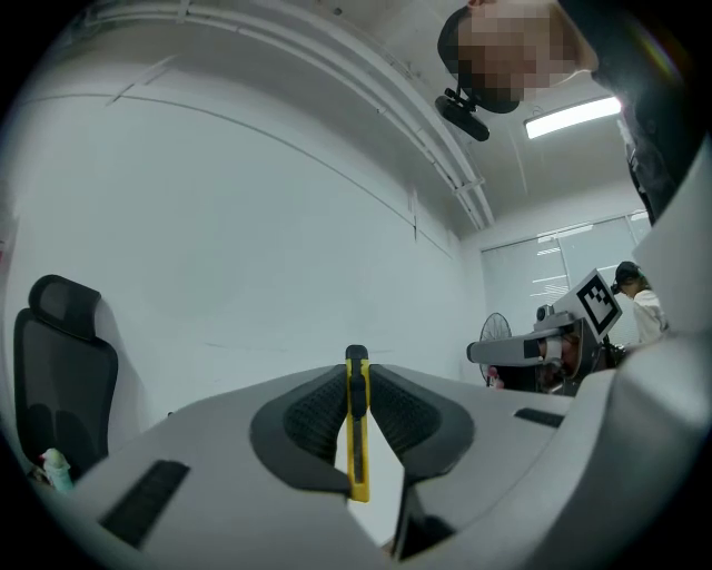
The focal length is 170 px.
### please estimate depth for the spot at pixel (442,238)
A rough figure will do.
1.8 m

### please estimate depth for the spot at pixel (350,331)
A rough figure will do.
0.9 m

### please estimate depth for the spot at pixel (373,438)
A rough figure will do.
0.5 m

